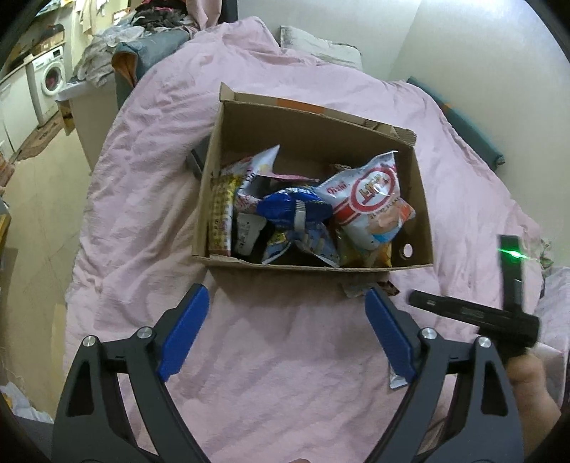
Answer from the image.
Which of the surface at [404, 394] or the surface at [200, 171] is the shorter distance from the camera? the surface at [404, 394]
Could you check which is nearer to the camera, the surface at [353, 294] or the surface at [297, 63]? the surface at [353, 294]
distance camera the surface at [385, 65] 128.6 cm
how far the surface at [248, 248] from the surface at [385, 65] 192.8 cm
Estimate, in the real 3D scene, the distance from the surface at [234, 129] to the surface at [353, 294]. 26.8 cm
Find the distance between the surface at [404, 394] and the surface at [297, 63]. 115.5 cm
